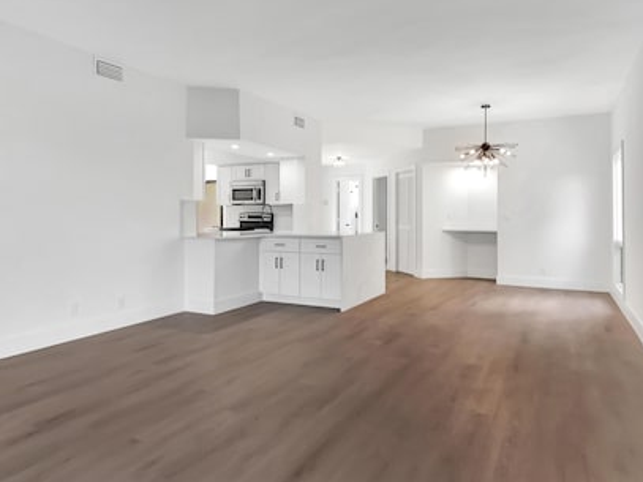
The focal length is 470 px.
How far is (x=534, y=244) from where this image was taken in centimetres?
798

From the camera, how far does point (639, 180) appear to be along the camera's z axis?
180 inches

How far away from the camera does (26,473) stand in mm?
2279

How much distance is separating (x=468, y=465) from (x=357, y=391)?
1107 millimetres

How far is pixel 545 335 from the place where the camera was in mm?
4819

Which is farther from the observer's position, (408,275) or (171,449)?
(408,275)

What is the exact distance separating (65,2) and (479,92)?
15.7ft

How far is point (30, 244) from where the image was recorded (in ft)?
13.9

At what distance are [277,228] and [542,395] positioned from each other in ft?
19.0

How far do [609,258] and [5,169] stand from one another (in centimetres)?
807

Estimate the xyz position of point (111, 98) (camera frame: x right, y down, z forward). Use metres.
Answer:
(-2.21, -1.50, 4.91)

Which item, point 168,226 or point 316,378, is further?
point 168,226

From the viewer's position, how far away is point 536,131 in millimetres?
7834

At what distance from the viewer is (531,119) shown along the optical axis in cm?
779

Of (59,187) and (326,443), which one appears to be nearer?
(326,443)

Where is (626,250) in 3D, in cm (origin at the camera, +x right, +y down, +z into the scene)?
(360, 11, 547)

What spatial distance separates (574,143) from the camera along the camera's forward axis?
24.8 ft

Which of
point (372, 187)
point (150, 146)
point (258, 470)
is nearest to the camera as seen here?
point (258, 470)

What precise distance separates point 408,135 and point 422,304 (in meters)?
3.59

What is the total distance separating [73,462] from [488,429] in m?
2.22

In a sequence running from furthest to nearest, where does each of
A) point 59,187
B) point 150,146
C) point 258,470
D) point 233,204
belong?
1. point 233,204
2. point 150,146
3. point 59,187
4. point 258,470

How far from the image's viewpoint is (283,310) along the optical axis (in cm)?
607

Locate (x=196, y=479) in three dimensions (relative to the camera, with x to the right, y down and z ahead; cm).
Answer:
(-58, 110, 222)
